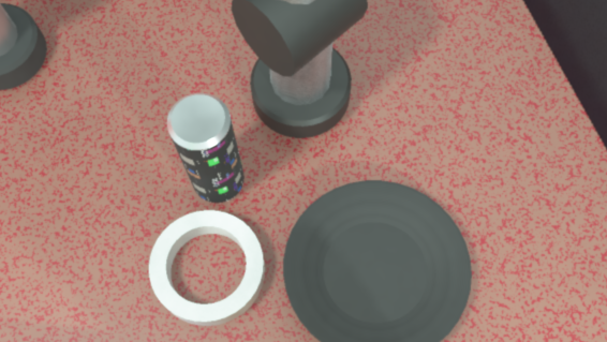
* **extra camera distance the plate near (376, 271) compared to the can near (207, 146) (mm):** 87
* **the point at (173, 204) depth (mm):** 647
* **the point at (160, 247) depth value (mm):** 604
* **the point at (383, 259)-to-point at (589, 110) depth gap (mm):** 331
